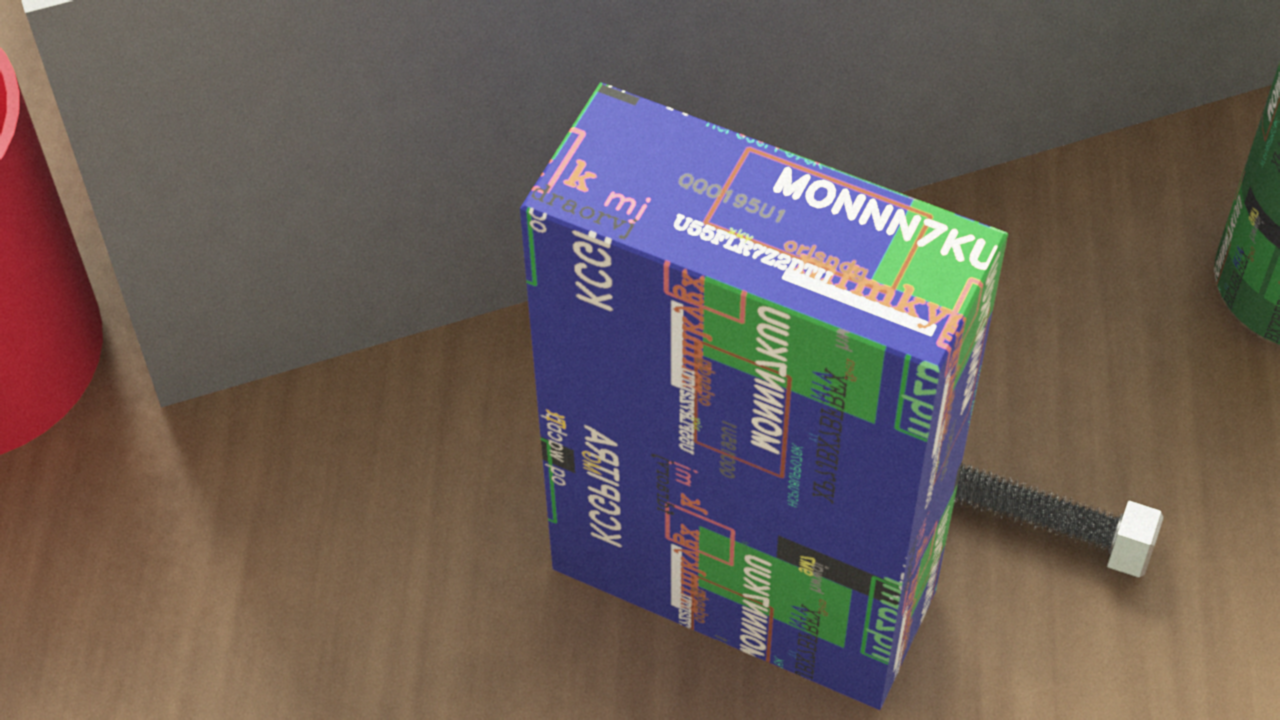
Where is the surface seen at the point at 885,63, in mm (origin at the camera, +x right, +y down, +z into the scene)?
(69, -84, 662)

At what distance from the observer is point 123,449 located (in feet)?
2.200

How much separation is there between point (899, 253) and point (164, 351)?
24.6cm

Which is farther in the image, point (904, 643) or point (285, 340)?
point (285, 340)

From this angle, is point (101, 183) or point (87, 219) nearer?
point (101, 183)

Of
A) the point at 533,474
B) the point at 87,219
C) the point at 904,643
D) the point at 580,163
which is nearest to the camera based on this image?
the point at 580,163

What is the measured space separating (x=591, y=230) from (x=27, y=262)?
19.4cm

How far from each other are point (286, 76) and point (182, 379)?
0.124 metres

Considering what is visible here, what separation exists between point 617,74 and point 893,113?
9.8cm

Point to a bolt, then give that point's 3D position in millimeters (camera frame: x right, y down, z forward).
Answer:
(1069, 518), at (117, 43, 639)

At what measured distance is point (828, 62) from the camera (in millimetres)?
653

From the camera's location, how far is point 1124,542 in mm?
631

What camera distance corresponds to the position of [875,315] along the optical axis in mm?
491

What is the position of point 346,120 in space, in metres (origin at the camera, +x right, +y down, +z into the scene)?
(-0.075, -0.062, 0.604)

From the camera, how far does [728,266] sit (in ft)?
1.636

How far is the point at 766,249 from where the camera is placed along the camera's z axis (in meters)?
0.501

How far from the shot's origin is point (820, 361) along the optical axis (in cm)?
50.2

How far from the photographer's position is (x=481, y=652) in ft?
2.081
